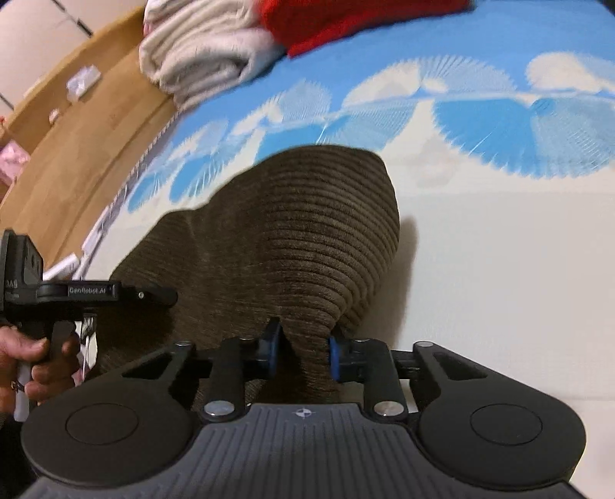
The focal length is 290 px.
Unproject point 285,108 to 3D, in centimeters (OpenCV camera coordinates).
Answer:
(-4.6, -31.9, 55.0)

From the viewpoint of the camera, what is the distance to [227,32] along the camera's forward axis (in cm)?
69.9

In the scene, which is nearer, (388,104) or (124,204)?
(388,104)

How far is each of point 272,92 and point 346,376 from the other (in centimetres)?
73.4

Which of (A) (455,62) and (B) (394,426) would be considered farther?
(A) (455,62)

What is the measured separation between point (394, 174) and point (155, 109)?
1.161 m

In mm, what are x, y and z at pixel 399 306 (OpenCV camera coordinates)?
(80, 42, 239)

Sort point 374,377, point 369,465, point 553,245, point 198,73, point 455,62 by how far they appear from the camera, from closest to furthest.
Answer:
point 369,465
point 374,377
point 553,245
point 455,62
point 198,73

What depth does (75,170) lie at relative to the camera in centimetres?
79.9

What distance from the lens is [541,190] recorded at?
0.209m

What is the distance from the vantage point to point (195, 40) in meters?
0.735

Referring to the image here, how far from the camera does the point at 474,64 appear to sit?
34.0 centimetres

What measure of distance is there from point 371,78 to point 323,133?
0.172m

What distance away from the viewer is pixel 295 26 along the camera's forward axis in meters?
0.627

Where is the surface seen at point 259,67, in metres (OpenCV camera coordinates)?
(-0.153, -0.602, 0.756)

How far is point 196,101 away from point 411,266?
1.115 m

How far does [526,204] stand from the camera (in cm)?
21.3

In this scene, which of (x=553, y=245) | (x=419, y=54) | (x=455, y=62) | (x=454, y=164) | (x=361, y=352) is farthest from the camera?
(x=419, y=54)

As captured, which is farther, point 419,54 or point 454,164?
point 419,54

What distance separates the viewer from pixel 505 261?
204mm

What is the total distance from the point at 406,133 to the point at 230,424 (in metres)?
0.381

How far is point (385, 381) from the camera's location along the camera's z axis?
6.9 cm

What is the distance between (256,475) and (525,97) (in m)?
0.459
